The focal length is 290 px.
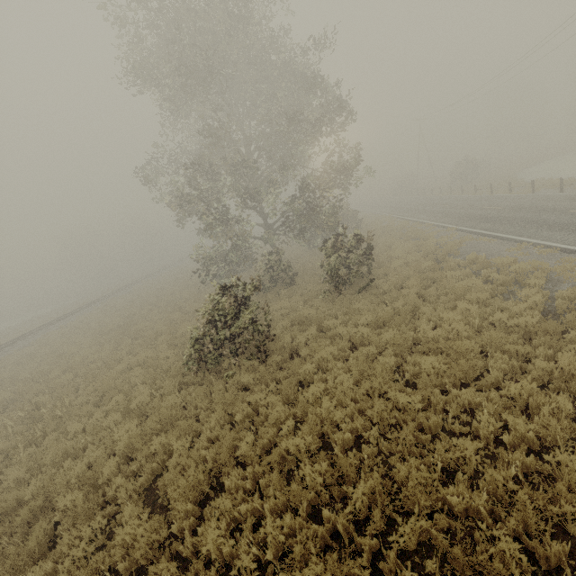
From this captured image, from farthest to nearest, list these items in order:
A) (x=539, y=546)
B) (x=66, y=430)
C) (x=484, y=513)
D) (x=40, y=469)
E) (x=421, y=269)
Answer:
(x=421, y=269) → (x=66, y=430) → (x=40, y=469) → (x=484, y=513) → (x=539, y=546)

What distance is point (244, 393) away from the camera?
336 inches

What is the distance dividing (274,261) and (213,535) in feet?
45.9

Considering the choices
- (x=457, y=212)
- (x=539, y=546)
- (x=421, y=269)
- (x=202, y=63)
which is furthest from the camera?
(x=457, y=212)

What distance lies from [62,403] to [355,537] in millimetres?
11781

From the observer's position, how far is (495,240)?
14.7 m

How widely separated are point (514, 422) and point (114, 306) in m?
33.1

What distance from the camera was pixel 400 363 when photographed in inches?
320

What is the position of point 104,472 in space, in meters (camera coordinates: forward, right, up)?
(6.61, -4.20, -4.22)

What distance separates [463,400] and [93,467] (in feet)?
30.1

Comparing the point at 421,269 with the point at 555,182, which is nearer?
the point at 421,269

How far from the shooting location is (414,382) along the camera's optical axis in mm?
7316

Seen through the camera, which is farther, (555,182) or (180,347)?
(555,182)

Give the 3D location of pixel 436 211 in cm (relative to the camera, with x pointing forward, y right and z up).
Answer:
(2638, 1356, 705)

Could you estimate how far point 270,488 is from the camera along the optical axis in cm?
551

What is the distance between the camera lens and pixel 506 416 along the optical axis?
5.32 meters

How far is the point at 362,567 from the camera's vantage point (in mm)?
4152

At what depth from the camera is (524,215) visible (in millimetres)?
16594

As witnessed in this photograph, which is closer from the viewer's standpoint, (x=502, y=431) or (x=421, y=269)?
(x=502, y=431)

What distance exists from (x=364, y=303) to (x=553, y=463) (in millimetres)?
8031
